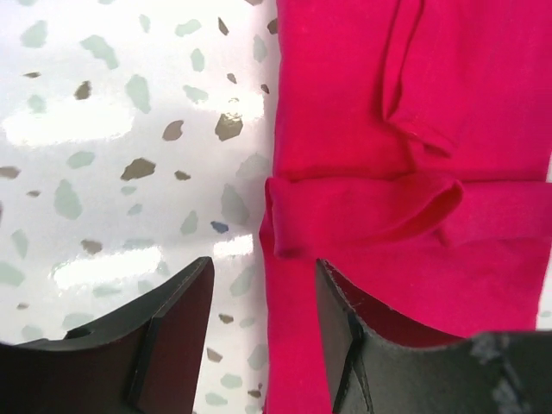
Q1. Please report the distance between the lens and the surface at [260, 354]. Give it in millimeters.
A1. About 233mm.

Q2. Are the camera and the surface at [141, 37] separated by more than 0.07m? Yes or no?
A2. Yes.

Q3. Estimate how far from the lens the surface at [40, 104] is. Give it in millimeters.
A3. About 170mm.

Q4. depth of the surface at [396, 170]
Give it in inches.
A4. About 8.3in.

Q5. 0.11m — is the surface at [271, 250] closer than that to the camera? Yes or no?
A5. No.

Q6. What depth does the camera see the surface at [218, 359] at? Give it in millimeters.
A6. About 226mm.

